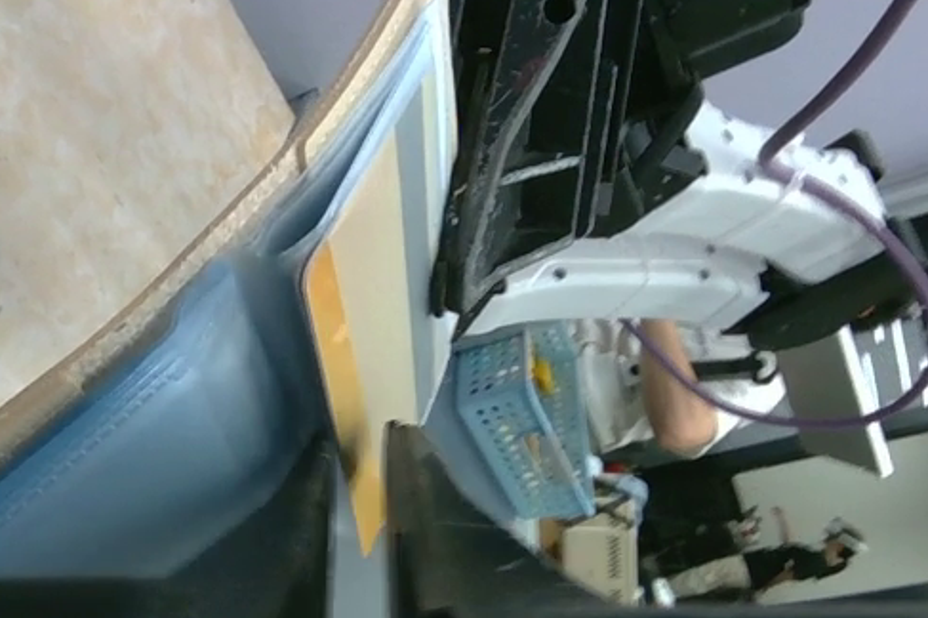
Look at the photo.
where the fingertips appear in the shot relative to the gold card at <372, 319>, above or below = below
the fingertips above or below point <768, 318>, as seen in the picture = below
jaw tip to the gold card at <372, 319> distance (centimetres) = 2
